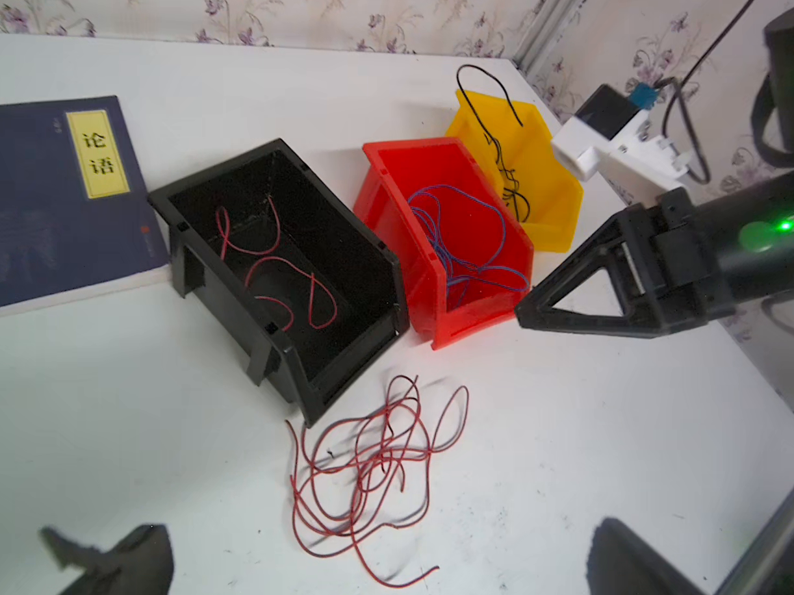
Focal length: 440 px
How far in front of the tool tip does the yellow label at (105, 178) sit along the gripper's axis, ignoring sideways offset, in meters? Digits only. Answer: 0.303
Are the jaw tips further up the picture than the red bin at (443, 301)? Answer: no
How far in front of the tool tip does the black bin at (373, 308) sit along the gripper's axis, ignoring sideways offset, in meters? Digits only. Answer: 0.270
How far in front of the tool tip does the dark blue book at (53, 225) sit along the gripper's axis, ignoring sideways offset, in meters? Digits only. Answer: 0.255
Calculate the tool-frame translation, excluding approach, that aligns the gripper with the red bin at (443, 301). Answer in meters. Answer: right by 0.051 and down by 0.080
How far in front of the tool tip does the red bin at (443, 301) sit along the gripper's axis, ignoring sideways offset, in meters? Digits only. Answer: 0.257
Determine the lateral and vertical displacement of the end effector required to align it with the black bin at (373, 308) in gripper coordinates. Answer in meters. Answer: left by 0.006 and down by 0.094
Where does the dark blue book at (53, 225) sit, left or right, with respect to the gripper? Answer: left
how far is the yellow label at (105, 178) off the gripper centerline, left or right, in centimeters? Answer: left by 22.9
